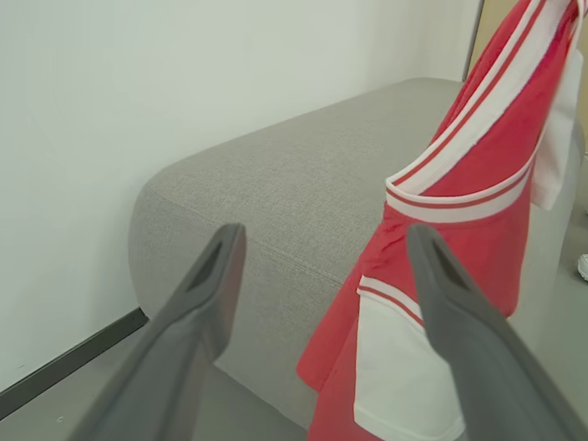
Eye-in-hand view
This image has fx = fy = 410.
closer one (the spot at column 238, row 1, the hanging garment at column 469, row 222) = the hanging garment at column 469, row 222
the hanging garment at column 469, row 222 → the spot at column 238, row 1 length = 60.4 cm
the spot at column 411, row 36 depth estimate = 123.5 cm
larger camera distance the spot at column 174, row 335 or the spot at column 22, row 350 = the spot at column 22, row 350
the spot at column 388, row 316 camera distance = 29.2 cm
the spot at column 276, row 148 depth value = 64.2 cm
